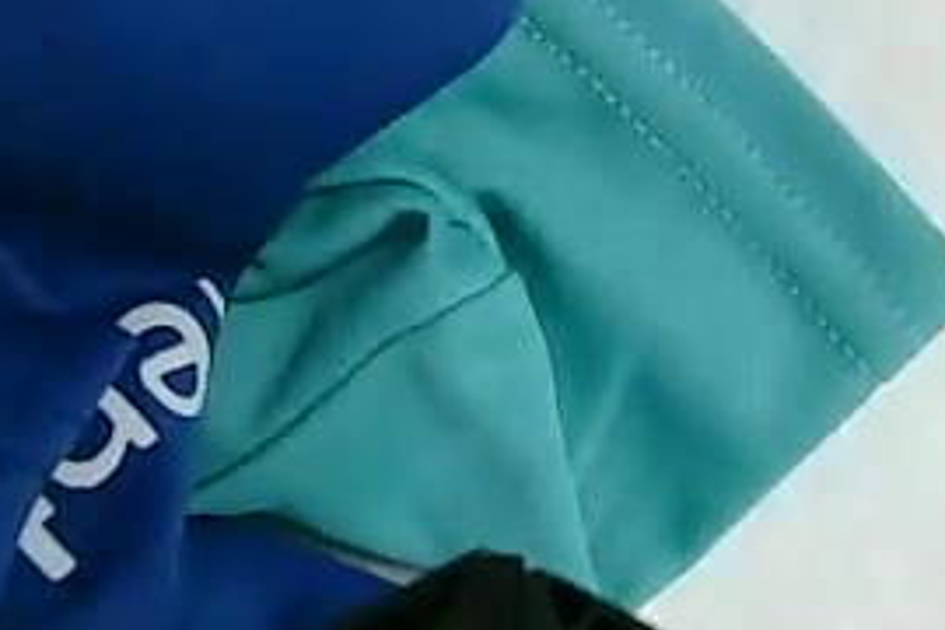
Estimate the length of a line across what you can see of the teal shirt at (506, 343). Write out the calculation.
Real span ≈ 7.5 cm
Endpoints: (311, 531), (788, 73)
Span in the image = √((788 − 311)² + (531 − 73)²) = 661 px
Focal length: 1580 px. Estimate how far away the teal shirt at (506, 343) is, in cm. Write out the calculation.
Depth = focal length × real span / span in the image = 1580 × 7.5 / 661 = 17.9 cm
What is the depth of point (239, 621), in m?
0.176
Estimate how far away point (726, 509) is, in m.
0.180
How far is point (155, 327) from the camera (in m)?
0.164
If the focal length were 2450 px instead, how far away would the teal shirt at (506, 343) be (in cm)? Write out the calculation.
Depth = focal length × real span / span in the image = 2450 × 7.5 / 661 = 27.8 cm
